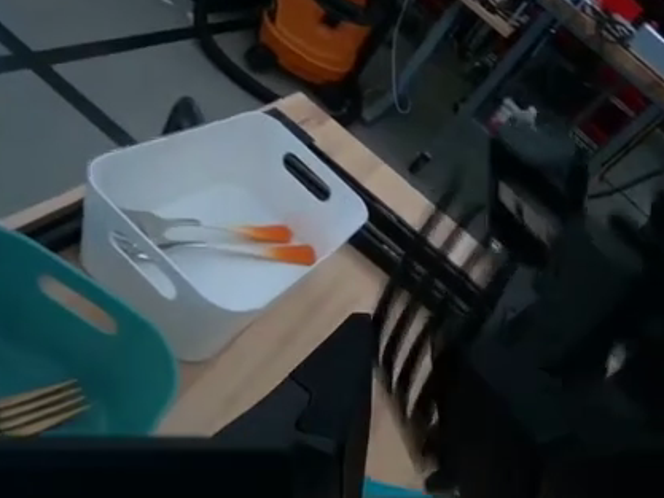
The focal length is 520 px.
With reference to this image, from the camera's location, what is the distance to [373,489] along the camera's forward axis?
367 mm

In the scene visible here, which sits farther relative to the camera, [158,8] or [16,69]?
[158,8]

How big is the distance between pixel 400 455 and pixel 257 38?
2.465 metres

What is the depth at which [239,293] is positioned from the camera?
41.5 centimetres

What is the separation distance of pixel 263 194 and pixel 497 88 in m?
2.177

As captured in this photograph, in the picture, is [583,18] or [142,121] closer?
[142,121]

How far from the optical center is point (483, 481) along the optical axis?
7.5 centimetres

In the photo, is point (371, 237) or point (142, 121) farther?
point (142, 121)

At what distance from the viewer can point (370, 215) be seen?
1.858 feet

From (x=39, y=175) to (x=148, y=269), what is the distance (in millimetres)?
1276

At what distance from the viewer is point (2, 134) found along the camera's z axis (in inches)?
56.84

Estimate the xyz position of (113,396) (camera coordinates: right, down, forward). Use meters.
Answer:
(-0.123, 0.084, 0.298)

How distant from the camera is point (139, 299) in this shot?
33.6cm

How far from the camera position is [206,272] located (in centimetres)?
40.9

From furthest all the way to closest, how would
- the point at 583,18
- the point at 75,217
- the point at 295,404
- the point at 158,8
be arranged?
the point at 158,8, the point at 583,18, the point at 75,217, the point at 295,404

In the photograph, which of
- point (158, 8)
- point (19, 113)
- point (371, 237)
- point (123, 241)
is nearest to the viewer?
point (123, 241)

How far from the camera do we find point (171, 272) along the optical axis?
0.309 m

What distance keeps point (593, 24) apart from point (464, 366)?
2358 millimetres

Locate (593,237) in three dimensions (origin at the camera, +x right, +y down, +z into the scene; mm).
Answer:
(80, -3, 153)

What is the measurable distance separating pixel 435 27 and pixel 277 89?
0.882 meters

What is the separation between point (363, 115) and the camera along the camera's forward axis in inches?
101.75

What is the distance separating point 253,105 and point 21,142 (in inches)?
37.60

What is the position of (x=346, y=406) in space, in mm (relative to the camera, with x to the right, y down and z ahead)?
(2, 20, 66)
